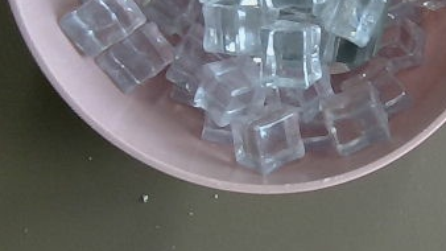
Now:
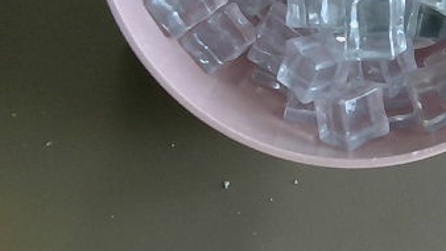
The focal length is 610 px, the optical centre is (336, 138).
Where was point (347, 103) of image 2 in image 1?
[262, 129]
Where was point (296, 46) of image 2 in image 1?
[212, 71]
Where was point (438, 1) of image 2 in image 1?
[353, 31]
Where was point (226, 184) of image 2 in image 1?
[144, 198]
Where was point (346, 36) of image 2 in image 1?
[263, 61]
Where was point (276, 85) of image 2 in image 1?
[194, 104]
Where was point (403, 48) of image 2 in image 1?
[318, 75]
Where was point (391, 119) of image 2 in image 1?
[307, 141]
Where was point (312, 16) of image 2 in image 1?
[228, 43]
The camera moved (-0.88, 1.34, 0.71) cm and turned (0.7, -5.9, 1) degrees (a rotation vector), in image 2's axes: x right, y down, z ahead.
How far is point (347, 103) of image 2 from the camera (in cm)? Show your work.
Match in image 1: (262, 129)
Lens distortion: small
Corrected for the turn = (262, 129) rotated by (-0.7, 5.9, -1) degrees = (325, 137)
Shift in y = 137 - 103 = 34 px
Pixels from centre = 137 - 138 = -1 px
Depth = (focal length · move down - pixels from centre · move ahead) / shift = (610 · 1.34 - (-1) · 0.71) / 34 = (817.4 - (-0.71)) / 34 = 818.11 / 34 = 24.1 cm
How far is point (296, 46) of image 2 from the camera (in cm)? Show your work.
Match in image 1: (212, 71)
Lens distortion: small
Corrected for the turn = (212, 71) rotated by (-0.7, 5.9, -1) degrees = (275, 81)
Shift in y = 81 - 46 = 35 px
Pixels from centre = 81 - 138 = -57 px
Depth = (focal length · move down - pixels from centre · move ahead) / shift = (610 · 1.34 - (-57) · 0.71) / 35 = (817.4 - (-40.47)) / 35 = 857.87 / 35 = 24.5 cm
